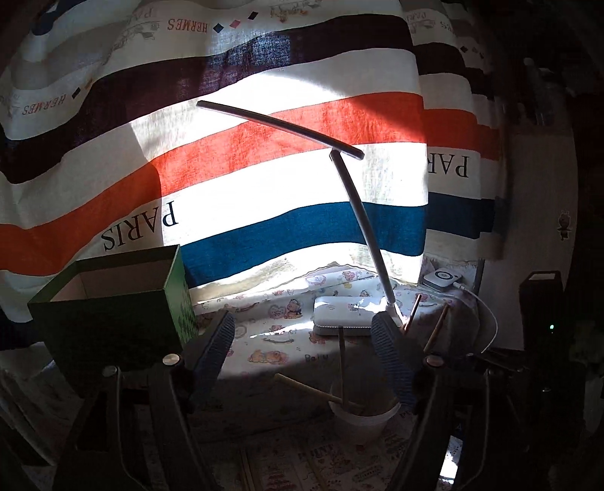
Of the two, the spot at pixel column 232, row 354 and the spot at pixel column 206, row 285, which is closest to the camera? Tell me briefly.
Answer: It looks like the spot at pixel column 232, row 354 is nearer.
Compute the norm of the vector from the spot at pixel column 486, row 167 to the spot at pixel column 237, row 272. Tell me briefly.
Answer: approx 46.9 cm
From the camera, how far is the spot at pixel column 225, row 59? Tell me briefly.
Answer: Close to 24.1 cm.
